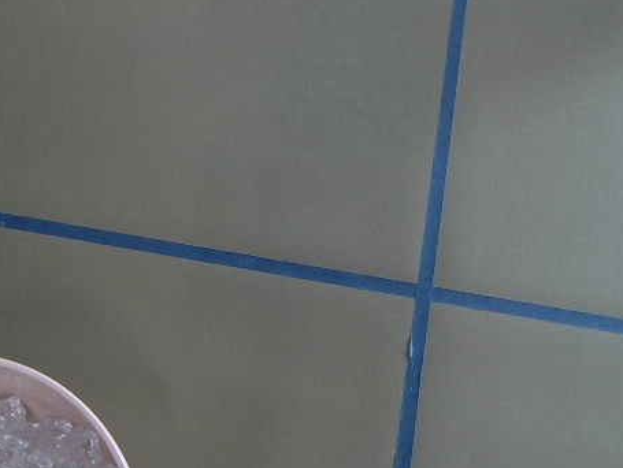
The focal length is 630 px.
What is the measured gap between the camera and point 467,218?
445mm

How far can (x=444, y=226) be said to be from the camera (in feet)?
1.451

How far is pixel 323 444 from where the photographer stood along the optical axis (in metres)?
0.396

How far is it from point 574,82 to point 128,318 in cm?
36.3

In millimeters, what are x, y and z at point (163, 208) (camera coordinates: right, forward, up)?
(-102, 435, 18)

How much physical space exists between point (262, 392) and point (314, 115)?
199 mm

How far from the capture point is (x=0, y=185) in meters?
0.434

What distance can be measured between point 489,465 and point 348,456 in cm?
8.9

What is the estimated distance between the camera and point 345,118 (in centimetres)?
46.3

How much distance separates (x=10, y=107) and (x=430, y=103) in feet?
1.000

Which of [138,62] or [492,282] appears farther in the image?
[138,62]

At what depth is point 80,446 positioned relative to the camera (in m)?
0.352

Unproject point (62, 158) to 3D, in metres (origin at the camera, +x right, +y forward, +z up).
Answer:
(-0.176, 0.442, 0.054)

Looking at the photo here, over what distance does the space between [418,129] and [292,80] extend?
9.9 centimetres

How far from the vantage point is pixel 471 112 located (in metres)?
0.469

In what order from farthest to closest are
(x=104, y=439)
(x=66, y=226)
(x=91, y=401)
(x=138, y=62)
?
(x=138, y=62) → (x=66, y=226) → (x=91, y=401) → (x=104, y=439)

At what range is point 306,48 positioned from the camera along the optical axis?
477 mm

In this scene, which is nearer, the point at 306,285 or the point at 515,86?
the point at 306,285

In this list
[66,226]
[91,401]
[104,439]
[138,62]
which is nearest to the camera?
[104,439]

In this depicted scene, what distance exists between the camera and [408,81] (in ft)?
1.554

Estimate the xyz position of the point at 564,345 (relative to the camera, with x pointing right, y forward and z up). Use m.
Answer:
(0.166, 0.423, -0.074)

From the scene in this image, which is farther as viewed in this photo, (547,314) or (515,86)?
(515,86)

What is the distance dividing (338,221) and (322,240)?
1.8cm
